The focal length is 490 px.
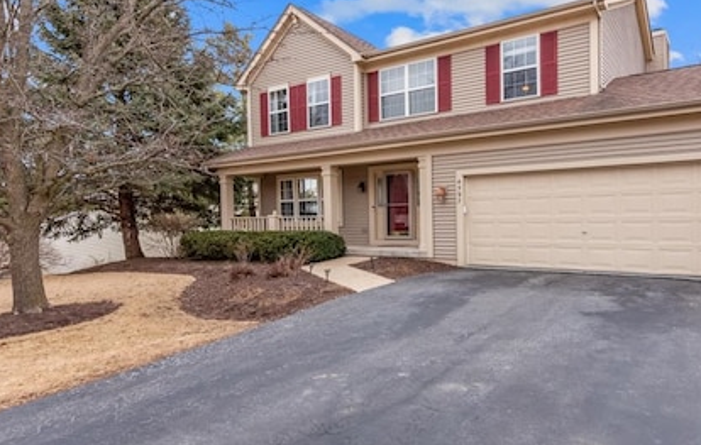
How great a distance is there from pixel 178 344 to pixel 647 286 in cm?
670

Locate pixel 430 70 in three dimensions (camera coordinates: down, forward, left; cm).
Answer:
(-398, 1248, -216)

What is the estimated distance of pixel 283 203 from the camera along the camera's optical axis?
628 inches

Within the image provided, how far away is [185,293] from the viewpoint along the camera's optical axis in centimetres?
947

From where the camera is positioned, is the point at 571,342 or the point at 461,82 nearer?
the point at 571,342

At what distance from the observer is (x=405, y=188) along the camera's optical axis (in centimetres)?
1326

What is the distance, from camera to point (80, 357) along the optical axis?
234 inches

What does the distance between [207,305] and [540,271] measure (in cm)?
599

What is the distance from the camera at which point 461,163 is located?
34.0ft

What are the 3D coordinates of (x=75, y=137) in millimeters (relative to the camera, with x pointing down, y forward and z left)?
(-1340, 8310, 4214)

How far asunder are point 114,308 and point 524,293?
6.58m

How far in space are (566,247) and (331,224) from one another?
242 inches

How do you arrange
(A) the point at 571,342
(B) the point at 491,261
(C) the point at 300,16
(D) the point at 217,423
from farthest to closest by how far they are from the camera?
(C) the point at 300,16 > (B) the point at 491,261 > (A) the point at 571,342 > (D) the point at 217,423

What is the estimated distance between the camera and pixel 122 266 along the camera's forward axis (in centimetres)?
1477

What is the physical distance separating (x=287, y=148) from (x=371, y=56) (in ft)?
11.3

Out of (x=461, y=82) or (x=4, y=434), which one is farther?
(x=461, y=82)

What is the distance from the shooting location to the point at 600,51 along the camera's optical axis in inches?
386

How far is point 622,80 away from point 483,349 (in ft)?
28.3

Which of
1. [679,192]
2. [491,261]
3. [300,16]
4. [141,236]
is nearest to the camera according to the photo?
[679,192]

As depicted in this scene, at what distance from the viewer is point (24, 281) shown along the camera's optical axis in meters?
8.25

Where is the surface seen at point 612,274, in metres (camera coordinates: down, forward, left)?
(0.94, 8.22, -4.71)

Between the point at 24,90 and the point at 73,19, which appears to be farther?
the point at 73,19

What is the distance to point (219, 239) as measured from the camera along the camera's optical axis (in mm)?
13570
